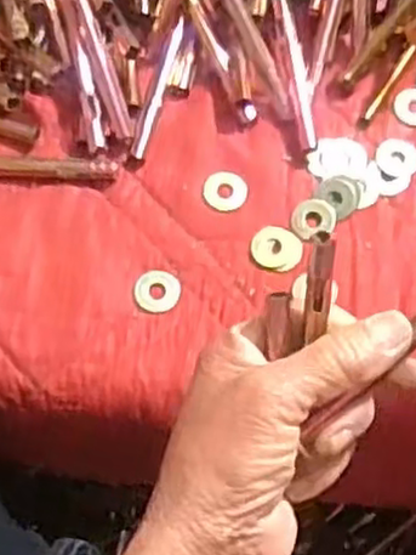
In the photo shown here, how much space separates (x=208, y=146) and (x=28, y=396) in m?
0.155

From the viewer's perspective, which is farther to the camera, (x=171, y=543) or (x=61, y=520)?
(x=61, y=520)

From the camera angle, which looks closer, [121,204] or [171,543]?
[171,543]

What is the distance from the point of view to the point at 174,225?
430mm

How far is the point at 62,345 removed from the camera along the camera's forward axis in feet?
1.321

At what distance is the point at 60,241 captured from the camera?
424 millimetres

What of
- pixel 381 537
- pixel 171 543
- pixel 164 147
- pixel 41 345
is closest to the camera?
pixel 171 543

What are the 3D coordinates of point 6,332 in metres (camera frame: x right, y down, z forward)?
(-0.094, 0.026, 0.403)

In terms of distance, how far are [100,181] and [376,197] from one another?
140mm

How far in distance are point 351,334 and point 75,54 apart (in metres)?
0.223

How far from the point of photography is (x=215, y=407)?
308 millimetres

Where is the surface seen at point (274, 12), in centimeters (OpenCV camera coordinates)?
(3.5, -13.8, 44.9)

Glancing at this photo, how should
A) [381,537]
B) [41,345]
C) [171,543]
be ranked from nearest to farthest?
[171,543], [41,345], [381,537]

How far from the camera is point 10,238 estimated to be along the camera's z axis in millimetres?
424

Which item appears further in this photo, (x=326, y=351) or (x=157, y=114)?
(x=157, y=114)

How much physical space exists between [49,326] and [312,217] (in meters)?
0.139

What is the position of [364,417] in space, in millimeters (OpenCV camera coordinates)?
(59, 53, 320)

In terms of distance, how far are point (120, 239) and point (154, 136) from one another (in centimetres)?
5.9

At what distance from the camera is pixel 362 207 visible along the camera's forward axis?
1.414 feet

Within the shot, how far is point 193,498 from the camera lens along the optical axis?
0.294 meters

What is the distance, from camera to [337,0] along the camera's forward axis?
455 millimetres

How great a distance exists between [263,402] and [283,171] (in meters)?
0.177

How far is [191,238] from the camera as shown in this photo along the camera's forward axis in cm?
42.7
